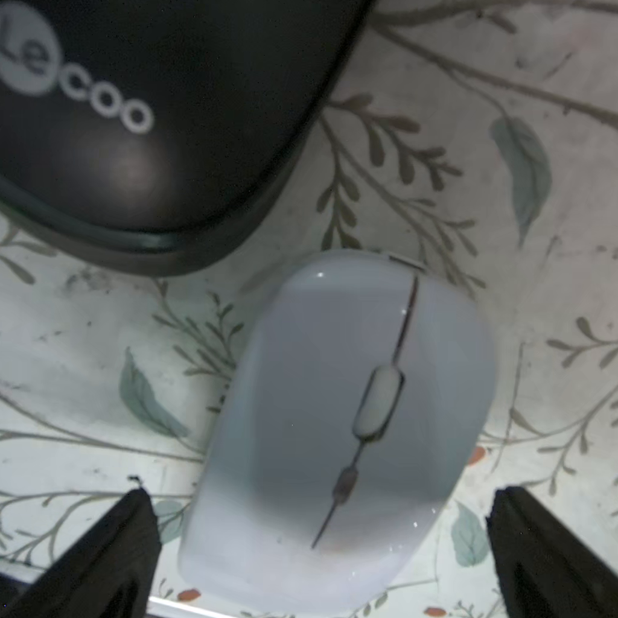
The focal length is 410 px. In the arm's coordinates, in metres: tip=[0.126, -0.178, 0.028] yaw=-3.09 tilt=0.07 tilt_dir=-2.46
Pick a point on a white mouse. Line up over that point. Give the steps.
White mouse: at (343, 430)
Spot straight below the gripper: (319, 508)
Error right in the picture ~ 0.004 m
Error up in the picture ~ 0.028 m
Picture right, in the arm's axes = (cos(yaw), sin(yaw)) = (cos(-3.09), sin(-3.09)) = (-0.999, -0.052)
Picture up, in the arm's axes = (-sin(yaw), cos(yaw)) = (0.052, -0.999)
Move = error right * picture right + error up * picture up = 0.004 * (-0.999, -0.052) + 0.028 * (0.052, -0.999) = (-0.003, -0.028) m
Target = tip + move = (0.126, -0.178) + (-0.003, -0.028) = (0.123, -0.206) m
Length of the move = sqrt((-0.003)**2 + (-0.028)**2) = 0.028 m
Already lined up (within 0.02 m)? 0.028 >= 0.02, so no
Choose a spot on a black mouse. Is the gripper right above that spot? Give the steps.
Black mouse: at (117, 73)
Spot straight below the gripper: (319, 508)
Error right in the picture ~ -0.026 m
Error up in the picture ~ 0.086 m
Picture right, in the arm's axes = (cos(yaw), sin(yaw)) = (cos(-3.09), sin(-3.09)) = (-0.999, -0.052)
Picture up, in the arm's axes = (-sin(yaw), cos(yaw)) = (0.052, -0.999)
Move = error right * picture right + error up * picture up = -0.026 * (-0.999, -0.052) + 0.086 * (0.052, -0.999) = (0.030, -0.085) m
Target = tip + move = (0.126, -0.178) + (0.030, -0.085) = (0.156, -0.263) m
Length of the move = sqrt(0.030**2 + (-0.085)**2) = 0.090 m
Lined up (within 0.02 m)? 0.090 >= 0.02, so no
